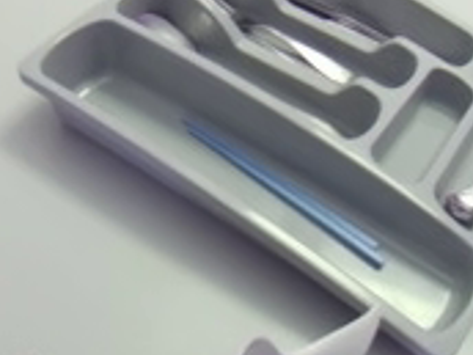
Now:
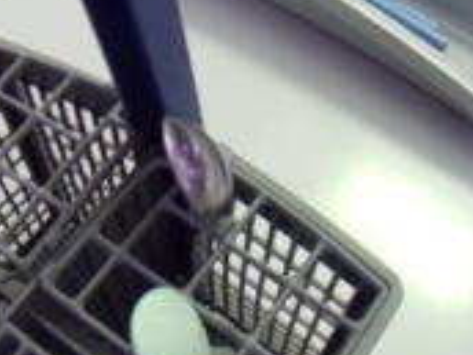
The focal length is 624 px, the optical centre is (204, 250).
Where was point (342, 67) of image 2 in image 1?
[287, 289]
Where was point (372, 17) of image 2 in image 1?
[309, 262]
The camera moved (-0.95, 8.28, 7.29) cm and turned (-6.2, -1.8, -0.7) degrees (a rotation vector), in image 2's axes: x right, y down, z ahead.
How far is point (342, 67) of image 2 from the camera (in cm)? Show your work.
Match in image 1: (287, 289)
Lens distortion: too large to triangulate
Depth by eye ≈ 32.6 cm
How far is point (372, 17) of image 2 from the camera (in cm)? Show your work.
Match in image 1: (309, 262)
Lens distortion: too large to triangulate
Depth by eye ≈ 28.2 cm
